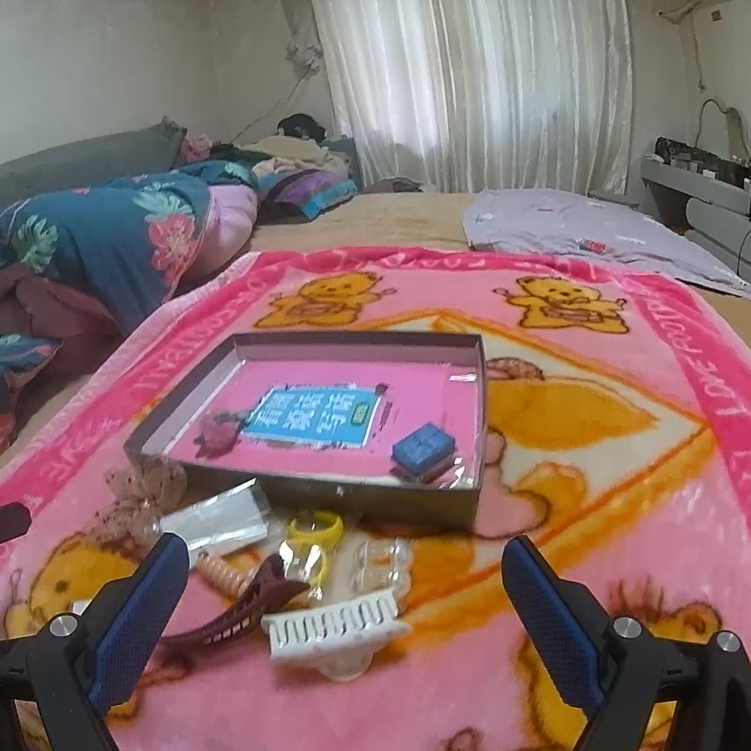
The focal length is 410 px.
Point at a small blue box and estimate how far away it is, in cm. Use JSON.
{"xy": [424, 449], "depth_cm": 30.4}
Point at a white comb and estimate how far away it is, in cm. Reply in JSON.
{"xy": [335, 640], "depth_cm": 18.6}
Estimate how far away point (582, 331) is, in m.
0.466
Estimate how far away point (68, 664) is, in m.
0.055
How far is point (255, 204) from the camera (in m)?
1.145
